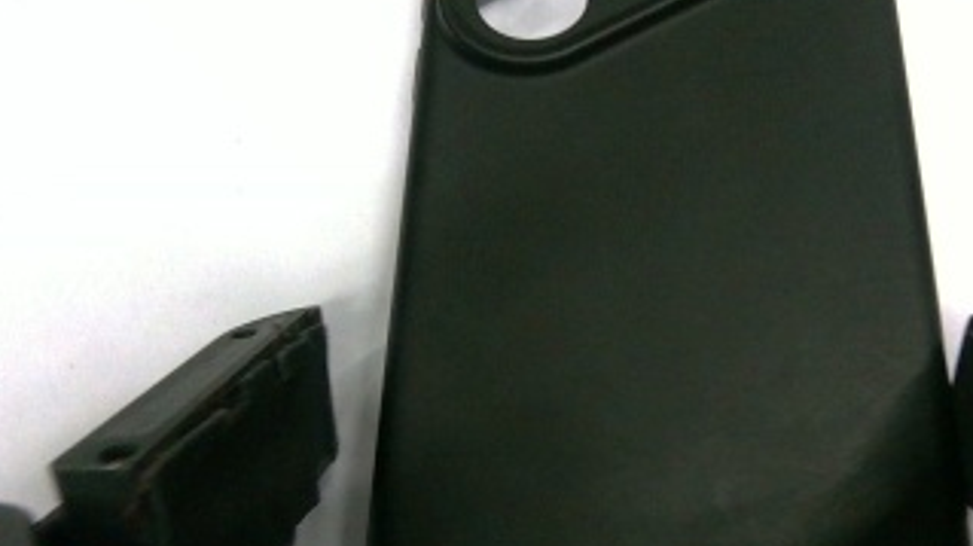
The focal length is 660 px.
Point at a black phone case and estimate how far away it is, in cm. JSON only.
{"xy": [669, 510], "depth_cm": 8.3}
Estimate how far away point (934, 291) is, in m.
0.090
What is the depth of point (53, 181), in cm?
11.1
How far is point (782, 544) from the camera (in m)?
0.081
